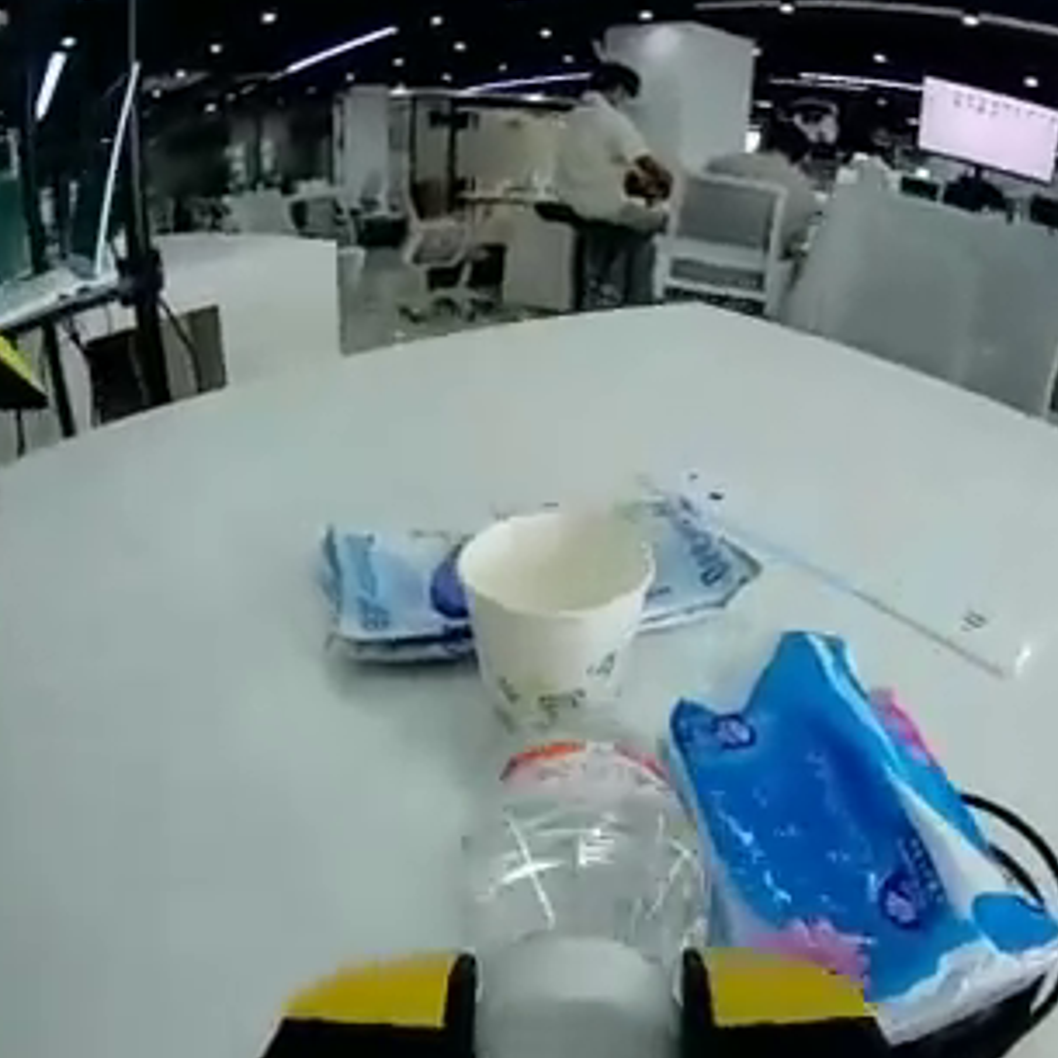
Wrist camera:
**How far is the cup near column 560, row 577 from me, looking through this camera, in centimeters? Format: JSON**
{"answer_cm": 30.2}

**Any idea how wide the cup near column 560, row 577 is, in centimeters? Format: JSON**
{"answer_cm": 6.7}

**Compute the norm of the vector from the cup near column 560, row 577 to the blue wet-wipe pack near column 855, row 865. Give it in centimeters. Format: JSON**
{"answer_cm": 16.4}

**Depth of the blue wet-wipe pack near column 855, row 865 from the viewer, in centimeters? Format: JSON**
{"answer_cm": 20.0}

